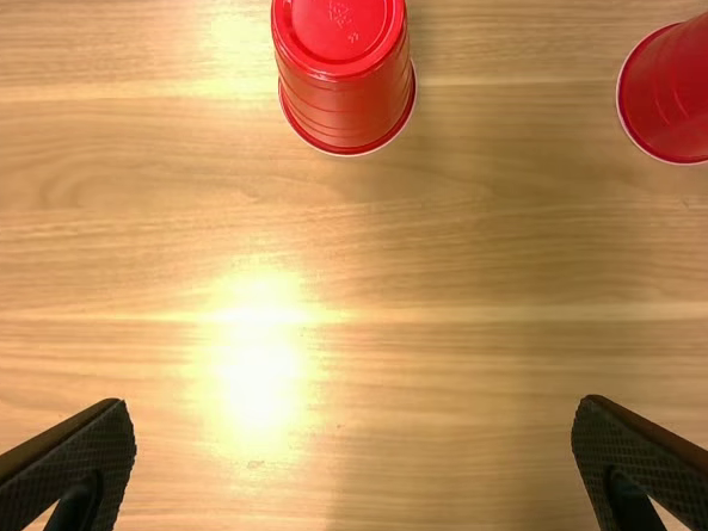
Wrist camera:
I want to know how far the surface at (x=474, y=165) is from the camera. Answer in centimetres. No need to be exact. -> Close to 33 centimetres.
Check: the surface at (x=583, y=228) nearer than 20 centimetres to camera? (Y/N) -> N.
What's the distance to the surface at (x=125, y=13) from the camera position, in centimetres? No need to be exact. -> About 32 centimetres.
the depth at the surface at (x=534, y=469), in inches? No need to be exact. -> I'd estimate 13 inches.
